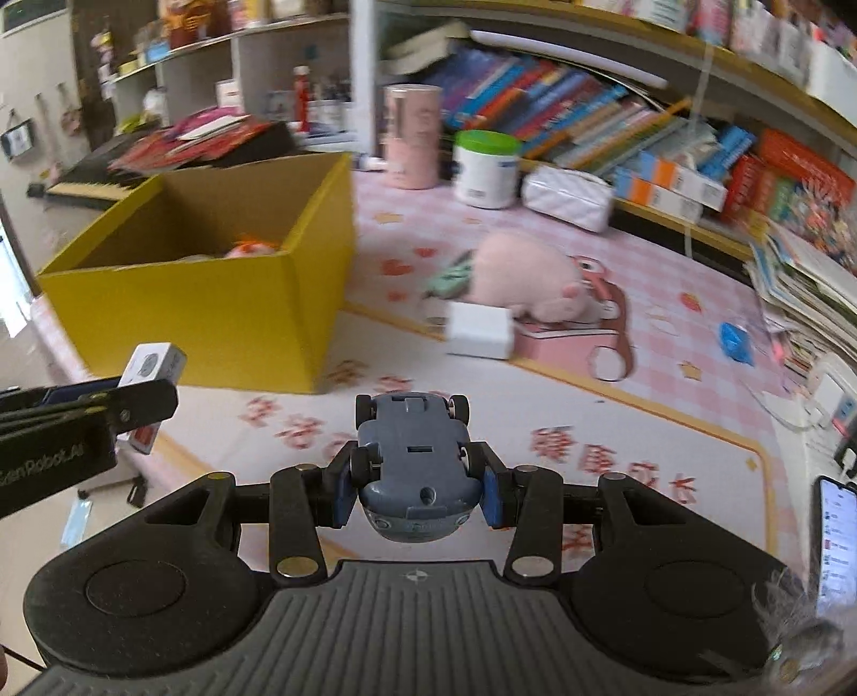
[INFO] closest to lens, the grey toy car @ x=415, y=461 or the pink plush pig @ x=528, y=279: The grey toy car.
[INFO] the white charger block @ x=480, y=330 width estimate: 2.2 in.
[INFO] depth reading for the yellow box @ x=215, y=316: 9.4 in.
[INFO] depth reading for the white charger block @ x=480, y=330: 12.4 in.
